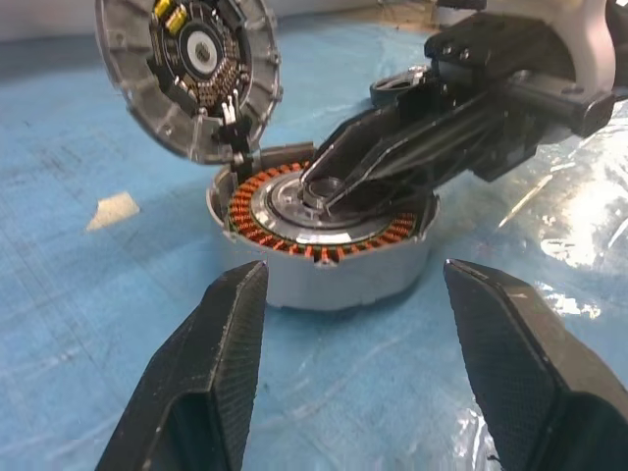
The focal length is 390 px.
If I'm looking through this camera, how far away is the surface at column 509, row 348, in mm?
approximately 72 millimetres
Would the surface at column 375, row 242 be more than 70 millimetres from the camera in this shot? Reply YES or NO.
YES
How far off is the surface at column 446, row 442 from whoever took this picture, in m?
approximately 0.111 metres
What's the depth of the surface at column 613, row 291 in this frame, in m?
approximately 0.162 metres
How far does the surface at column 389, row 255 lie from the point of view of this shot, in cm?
approximately 13.4 centimetres
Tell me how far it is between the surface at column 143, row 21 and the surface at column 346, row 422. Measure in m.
approximately 0.148 metres
